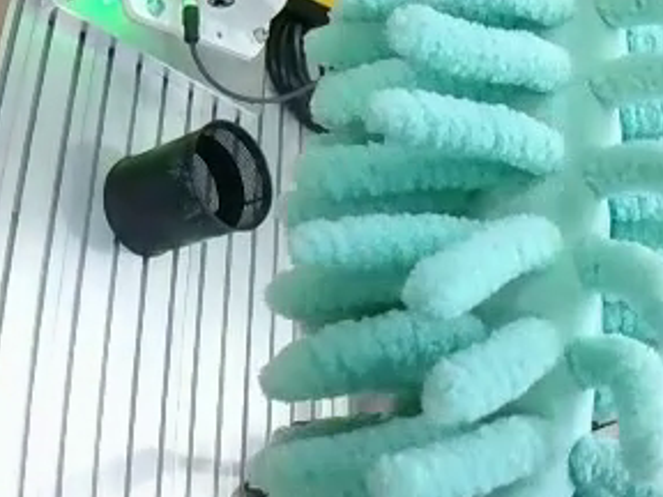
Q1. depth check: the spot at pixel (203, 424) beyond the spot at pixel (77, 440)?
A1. Yes

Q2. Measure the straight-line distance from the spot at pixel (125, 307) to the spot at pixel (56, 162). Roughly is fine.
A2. Approx. 14 cm

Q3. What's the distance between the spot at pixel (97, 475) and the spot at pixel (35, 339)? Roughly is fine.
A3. Approx. 12 cm

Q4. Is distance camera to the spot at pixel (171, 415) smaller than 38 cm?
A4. No

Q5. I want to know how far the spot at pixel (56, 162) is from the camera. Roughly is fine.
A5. Approx. 67 cm

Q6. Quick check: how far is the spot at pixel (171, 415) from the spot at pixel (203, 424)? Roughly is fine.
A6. Approx. 4 cm

